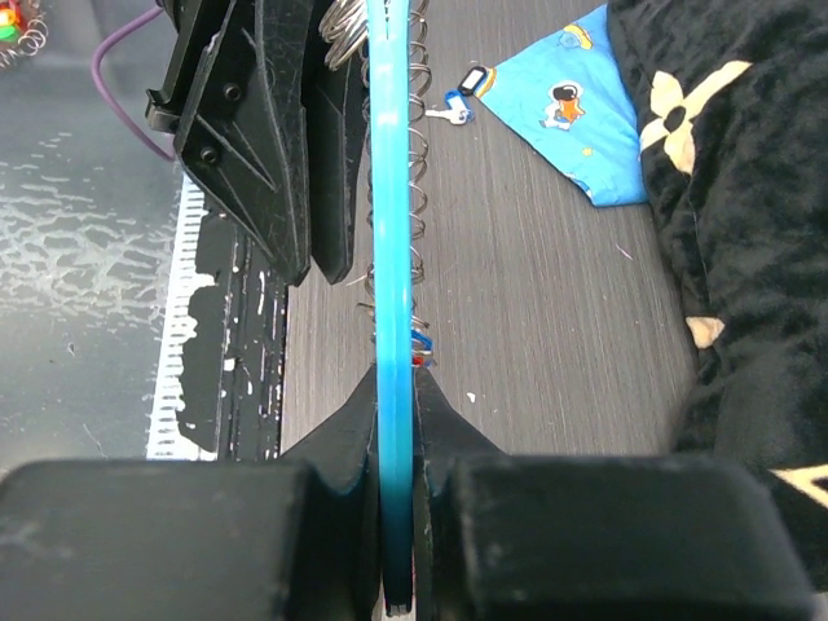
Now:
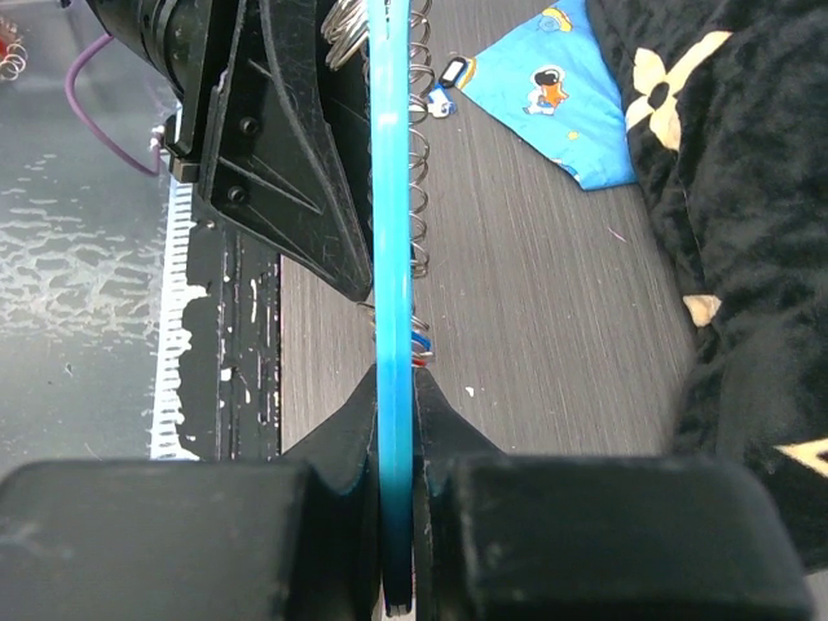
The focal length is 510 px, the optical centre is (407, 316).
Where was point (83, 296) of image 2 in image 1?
[90, 277]
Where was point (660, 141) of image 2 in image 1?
[673, 164]
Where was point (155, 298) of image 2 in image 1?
[163, 283]
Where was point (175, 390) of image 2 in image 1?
[177, 376]
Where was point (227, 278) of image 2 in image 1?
[236, 269]
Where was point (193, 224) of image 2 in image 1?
[205, 212]
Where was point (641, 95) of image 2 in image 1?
[657, 117]
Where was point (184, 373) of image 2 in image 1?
[187, 360]
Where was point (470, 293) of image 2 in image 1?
[477, 299]
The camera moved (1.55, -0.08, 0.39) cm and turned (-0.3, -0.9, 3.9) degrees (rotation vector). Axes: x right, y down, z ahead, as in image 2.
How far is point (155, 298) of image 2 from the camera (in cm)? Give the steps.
Same point in image 1: (163, 283)
Lens distortion: small
With the camera's turn undone = (163, 283) rotated by (0.3, 0.9, -3.9) degrees = (171, 297)
Parallax in x = 171 - 155 = 16 px
Pixels from centre = 171 - 407 = -236 px
Depth = (focal length · move right - pixels from centre · move ahead) / parallax = (510 · 1.55 - (-236) · 0.39) / 16 = (790.5 - (-92.04)) / 16 = 882.54 / 16 = 55.2 cm
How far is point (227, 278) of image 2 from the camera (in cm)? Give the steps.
Same point in image 1: (236, 269)
Lens distortion: small
With the camera's turn undone = (236, 269) rotated by (0.3, 0.9, -3.9) degrees = (242, 278)
Parallax in x = 242 - 227 = 15 px
Pixels from centre = 242 - 407 = -165 px
Depth = (focal length · move right - pixels from centre · move ahead) / parallax = (510 · 1.55 - (-165) · 0.39) / 15 = (790.5 - (-64.35)) / 15 = 854.85 / 15 = 57.0 cm
